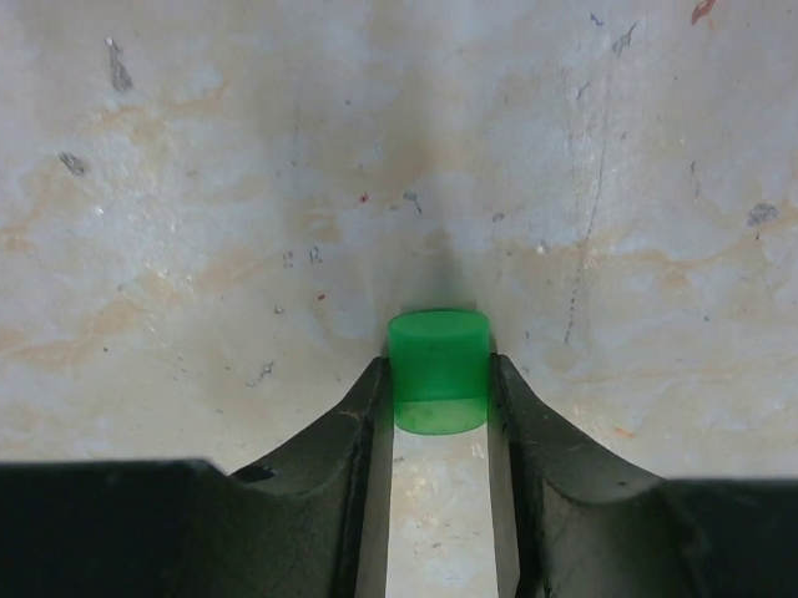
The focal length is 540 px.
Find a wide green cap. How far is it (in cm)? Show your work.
Position in the image: (438, 336)
Opposite edges: (438, 309), (438, 434)
Apparent size = 434 − 309 = 125 px
Physical size ≈ 3.3 cm
Distance from the camera = focal length × physical size ÷ apparent size = 540 × 3.3 ÷ 125 = 14.3 cm
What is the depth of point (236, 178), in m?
0.126
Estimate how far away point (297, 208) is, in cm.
13.0
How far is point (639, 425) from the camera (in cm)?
16.7
